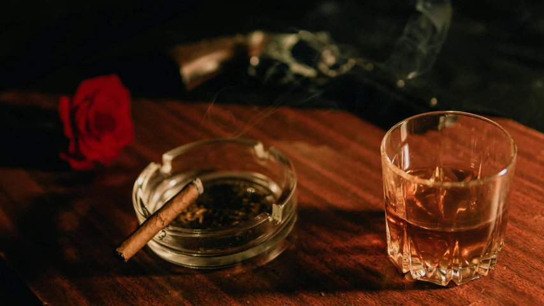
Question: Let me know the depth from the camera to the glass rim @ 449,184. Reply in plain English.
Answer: The camera is 42.3 centimetres from the glass rim @ 449,184.

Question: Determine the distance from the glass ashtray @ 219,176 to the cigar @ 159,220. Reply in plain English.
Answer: Estimated: 9.6 centimetres.

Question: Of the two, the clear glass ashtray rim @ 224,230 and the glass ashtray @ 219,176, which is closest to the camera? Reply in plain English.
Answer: The clear glass ashtray rim, I think.

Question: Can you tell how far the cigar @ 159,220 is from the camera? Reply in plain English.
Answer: Looks like 49.0 centimetres.

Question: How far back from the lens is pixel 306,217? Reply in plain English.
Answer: The depth is 53.3 centimetres.

